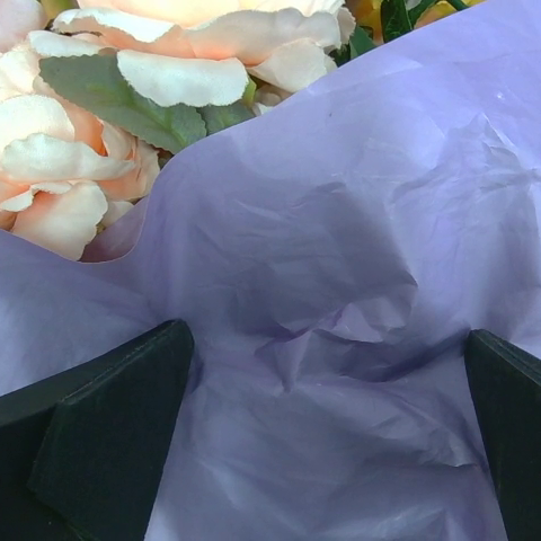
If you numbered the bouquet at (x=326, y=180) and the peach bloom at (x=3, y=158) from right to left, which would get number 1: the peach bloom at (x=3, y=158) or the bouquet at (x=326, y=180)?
the bouquet

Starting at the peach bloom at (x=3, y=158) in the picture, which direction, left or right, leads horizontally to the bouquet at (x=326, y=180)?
right

